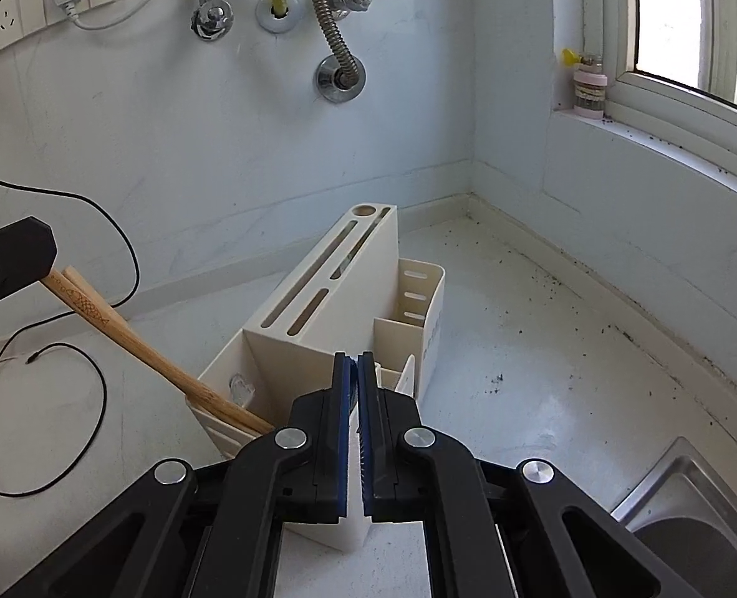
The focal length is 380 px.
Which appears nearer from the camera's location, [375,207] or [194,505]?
[194,505]

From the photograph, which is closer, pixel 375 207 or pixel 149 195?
pixel 375 207

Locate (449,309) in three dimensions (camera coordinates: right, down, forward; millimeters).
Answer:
(98, 13, 455)

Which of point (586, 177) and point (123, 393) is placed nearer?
point (123, 393)

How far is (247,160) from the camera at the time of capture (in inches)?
17.09

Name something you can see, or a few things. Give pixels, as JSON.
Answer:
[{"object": "steel sink", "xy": [720, 538]}]

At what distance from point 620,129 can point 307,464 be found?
0.464 metres

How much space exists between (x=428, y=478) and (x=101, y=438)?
39.7 centimetres

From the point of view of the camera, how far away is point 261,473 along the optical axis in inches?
2.73

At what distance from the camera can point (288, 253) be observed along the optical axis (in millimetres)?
527

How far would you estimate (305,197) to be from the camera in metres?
0.498

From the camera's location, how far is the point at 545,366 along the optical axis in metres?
0.374

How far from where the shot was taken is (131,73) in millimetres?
306

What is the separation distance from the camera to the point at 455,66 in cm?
46.9

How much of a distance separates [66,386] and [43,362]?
0.086 m

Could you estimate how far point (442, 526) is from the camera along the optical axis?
5.9 cm

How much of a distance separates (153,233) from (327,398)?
0.434 meters

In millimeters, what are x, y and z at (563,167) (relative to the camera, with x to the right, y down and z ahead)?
(251, -162, 423)
